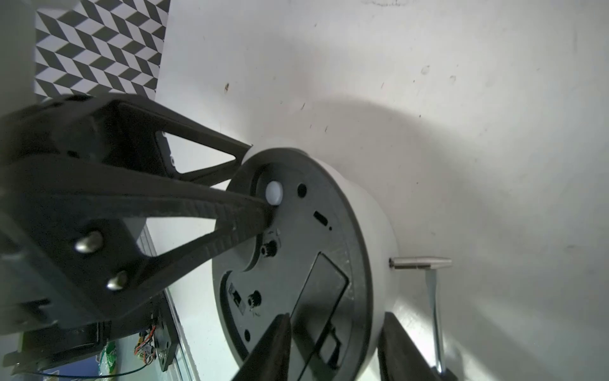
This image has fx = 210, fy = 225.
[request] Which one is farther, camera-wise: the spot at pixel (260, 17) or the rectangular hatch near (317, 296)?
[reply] spot at pixel (260, 17)
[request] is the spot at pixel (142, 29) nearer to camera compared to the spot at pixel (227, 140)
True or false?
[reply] False
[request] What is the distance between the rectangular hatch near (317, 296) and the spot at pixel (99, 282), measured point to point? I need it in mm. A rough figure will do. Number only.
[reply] 85
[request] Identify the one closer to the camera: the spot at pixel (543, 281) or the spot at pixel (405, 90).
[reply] spot at pixel (543, 281)
